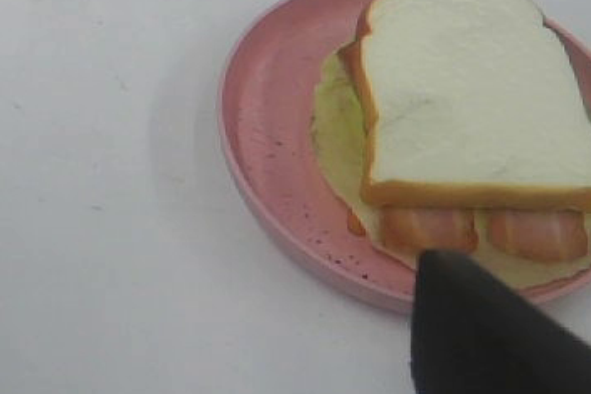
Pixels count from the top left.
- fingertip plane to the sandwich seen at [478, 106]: 262 millimeters
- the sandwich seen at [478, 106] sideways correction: 143 millimeters right
